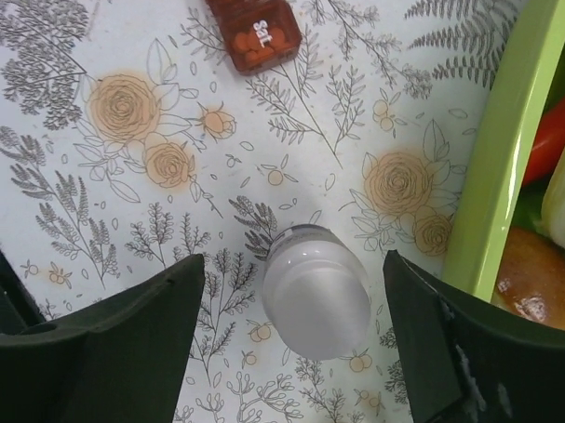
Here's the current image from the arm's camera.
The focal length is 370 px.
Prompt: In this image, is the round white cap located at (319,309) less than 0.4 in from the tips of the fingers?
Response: no

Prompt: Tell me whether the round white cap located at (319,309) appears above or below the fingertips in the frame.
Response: below

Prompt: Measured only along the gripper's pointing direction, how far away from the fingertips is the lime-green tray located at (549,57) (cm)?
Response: 6.1 cm

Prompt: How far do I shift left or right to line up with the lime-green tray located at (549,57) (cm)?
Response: right: 10.2 cm

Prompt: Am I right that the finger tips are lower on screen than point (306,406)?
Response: no

